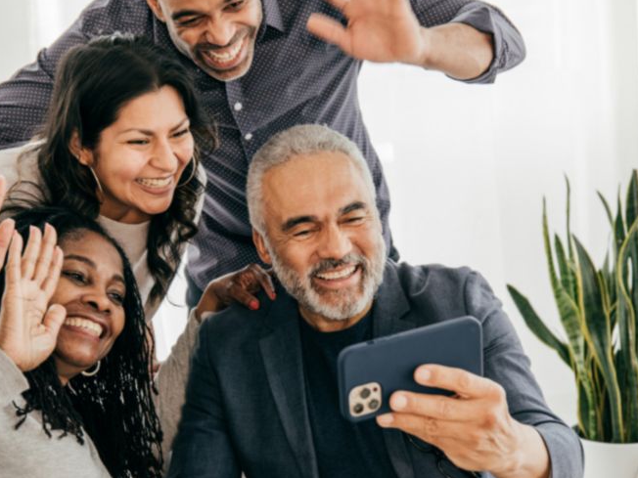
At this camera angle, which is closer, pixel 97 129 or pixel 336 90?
pixel 97 129

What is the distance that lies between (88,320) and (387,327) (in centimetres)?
63

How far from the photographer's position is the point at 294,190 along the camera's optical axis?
2031 millimetres

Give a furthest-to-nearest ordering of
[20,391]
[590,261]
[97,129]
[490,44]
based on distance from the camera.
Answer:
[590,261]
[490,44]
[97,129]
[20,391]

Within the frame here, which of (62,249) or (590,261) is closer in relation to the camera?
(62,249)

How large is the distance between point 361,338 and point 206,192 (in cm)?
57

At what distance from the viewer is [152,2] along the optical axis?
210cm

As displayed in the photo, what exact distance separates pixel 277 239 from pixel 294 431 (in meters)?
0.36

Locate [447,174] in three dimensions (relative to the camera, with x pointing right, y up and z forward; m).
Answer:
(0.45, 0.22, 3.74)

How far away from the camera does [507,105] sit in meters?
3.78

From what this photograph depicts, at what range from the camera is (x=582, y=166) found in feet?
12.7

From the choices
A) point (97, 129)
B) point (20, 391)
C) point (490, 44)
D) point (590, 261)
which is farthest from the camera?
point (590, 261)

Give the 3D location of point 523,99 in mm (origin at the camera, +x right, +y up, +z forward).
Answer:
(721, 495, 3802)

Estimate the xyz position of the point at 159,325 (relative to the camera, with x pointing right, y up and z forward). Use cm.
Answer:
(-49, -27, 331)

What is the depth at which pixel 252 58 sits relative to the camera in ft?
7.44

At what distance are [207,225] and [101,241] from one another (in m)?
0.78

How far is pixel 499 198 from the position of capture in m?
3.80

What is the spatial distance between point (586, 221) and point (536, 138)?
0.37 m

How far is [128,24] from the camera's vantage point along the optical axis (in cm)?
231

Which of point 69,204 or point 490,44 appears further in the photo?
point 490,44

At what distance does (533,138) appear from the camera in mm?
3832

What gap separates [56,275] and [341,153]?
2.16 feet

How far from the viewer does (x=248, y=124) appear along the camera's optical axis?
2.34 m
